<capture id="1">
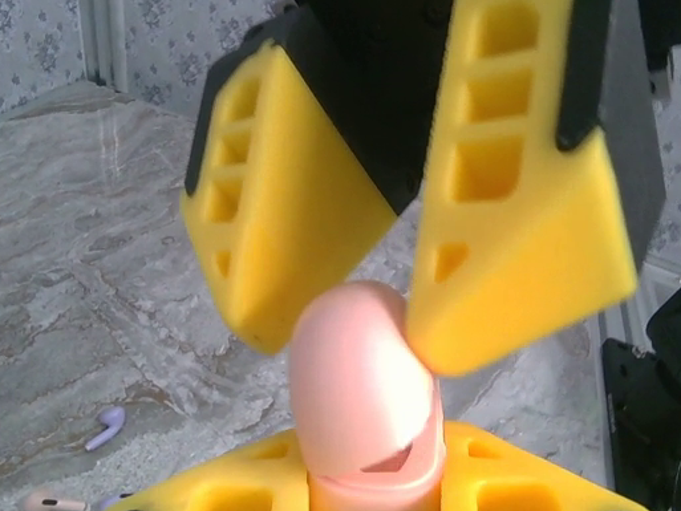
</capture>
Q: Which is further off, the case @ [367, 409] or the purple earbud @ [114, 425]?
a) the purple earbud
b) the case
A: a) the purple earbud
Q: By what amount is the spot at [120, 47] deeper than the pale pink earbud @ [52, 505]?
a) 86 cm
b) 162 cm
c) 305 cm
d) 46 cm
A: d) 46 cm
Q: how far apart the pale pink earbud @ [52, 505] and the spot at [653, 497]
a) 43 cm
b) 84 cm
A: a) 43 cm
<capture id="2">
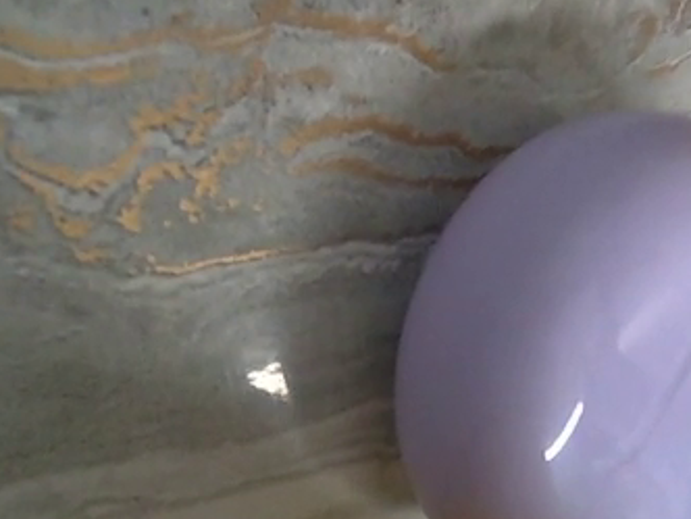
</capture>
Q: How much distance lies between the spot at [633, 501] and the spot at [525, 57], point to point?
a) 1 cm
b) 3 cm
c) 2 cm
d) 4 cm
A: d) 4 cm
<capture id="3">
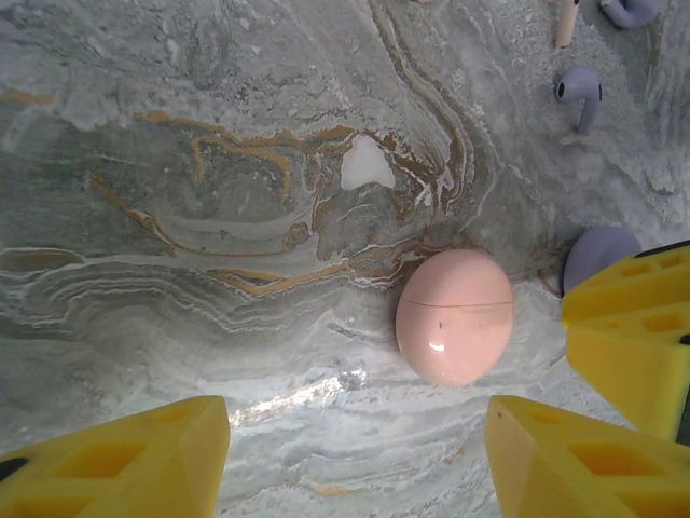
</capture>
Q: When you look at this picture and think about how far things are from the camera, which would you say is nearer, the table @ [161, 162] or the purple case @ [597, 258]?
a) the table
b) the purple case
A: a) the table
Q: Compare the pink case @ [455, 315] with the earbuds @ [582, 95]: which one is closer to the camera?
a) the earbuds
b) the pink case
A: b) the pink case
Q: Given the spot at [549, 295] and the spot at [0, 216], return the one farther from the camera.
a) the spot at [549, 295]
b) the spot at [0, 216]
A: a) the spot at [549, 295]
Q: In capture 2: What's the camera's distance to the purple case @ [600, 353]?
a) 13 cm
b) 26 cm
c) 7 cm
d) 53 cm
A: c) 7 cm
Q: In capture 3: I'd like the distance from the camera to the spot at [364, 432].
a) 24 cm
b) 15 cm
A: b) 15 cm
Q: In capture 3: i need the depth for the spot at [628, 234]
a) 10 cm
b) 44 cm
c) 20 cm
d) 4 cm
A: c) 20 cm
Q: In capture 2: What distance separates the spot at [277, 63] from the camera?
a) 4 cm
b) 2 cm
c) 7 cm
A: c) 7 cm
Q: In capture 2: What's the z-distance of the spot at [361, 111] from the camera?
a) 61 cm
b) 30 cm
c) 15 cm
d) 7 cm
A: d) 7 cm
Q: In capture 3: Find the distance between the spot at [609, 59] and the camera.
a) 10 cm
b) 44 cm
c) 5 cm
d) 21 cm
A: d) 21 cm
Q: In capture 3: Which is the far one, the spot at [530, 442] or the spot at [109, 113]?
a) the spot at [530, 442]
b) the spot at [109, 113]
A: b) the spot at [109, 113]
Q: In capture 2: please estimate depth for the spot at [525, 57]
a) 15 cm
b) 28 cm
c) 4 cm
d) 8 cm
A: d) 8 cm
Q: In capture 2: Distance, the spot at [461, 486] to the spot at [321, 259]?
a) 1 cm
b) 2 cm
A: b) 2 cm
